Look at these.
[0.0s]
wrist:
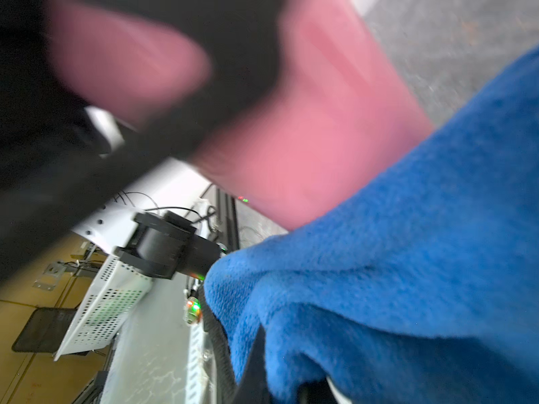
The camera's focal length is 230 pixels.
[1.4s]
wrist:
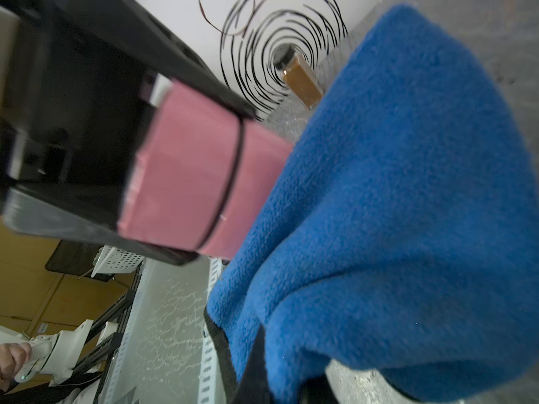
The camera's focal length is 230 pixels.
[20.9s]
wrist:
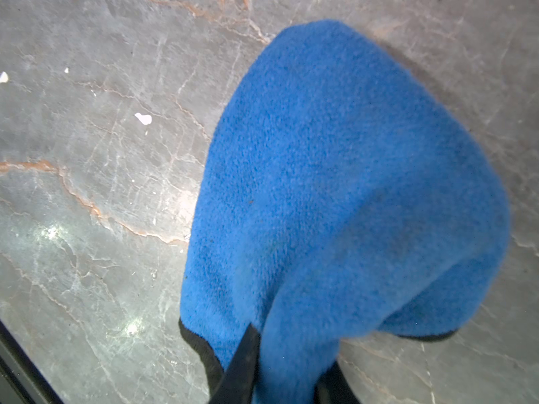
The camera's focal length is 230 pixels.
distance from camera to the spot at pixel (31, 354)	180 millimetres
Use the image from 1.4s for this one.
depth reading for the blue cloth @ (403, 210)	61 millimetres
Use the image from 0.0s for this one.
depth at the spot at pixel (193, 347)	363 millimetres
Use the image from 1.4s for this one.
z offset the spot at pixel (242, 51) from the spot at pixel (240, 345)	450 millimetres
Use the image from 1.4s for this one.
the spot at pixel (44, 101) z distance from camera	99 millimetres
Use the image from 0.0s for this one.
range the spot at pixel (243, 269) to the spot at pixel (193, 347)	341 millimetres
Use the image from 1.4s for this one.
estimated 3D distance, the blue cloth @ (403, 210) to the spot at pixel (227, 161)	58 millimetres
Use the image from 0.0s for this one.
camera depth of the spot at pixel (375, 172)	63 millimetres
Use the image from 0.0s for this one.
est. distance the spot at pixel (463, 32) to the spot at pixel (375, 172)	321 millimetres
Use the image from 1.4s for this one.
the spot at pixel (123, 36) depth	88 millimetres
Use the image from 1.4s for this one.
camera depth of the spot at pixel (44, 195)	102 millimetres
